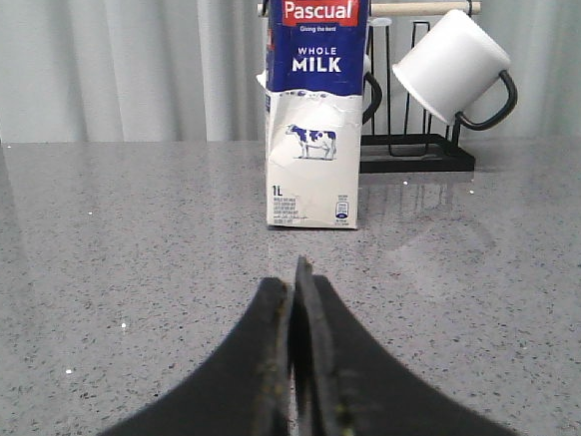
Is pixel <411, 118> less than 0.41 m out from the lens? No
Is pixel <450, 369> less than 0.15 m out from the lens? No
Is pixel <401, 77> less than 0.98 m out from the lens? Yes
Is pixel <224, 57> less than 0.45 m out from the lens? No
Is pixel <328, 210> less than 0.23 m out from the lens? No
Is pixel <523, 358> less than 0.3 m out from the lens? Yes
